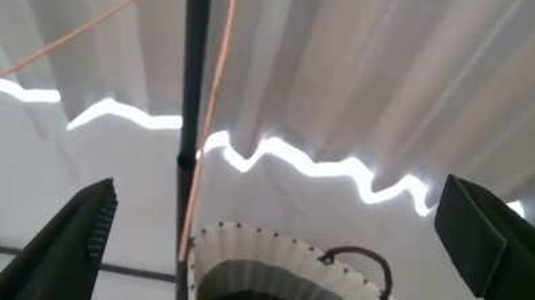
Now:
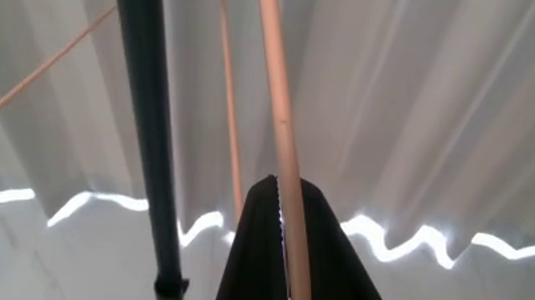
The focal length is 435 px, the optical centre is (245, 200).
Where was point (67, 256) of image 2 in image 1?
[89, 153]
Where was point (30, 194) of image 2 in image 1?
[54, 97]
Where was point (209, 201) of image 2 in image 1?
[220, 121]
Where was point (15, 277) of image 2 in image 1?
[42, 165]
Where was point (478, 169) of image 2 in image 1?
[462, 126]
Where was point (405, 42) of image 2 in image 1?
[415, 0]
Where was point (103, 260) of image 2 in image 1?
[120, 161]
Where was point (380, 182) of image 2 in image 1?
[375, 126]
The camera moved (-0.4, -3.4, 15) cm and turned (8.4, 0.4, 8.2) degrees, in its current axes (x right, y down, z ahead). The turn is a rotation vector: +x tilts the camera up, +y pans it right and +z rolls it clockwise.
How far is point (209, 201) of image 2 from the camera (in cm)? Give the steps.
In image 1: (220, 121)
Lens distortion: small
With the camera's turn undone = (220, 121) rotated by (-8.4, -0.4, -8.2) degrees = (211, 190)
Parallax in y = 190 - 201 = -11 px
Pixels from centre = 190 - 200 = -10 px
Depth = (focal length * move down - pixels from centre * move ahead) / parallax = (435 * (-3.4) - (-10) * 15) / (-11) = (-1479 - (-150)) / (-11) = -1329 / (-11) = 120.8 cm
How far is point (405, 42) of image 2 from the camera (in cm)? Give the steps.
In image 1: (415, 0)
Lens distortion: small
With the camera's turn undone = (415, 0) rotated by (-8.4, -0.4, -8.2) degrees = (378, 53)
Parallax in x = 378 - 405 = -27 px
Pixels from centre = 378 - 245 = 133 px
Depth = (focal length * move right - pixels from centre * move ahead) / parallax = (435 * (-0.4) - 133 * 15) / (-27) = (-174 - 1995) / (-27) = -2169 / (-27) = 80.3 cm
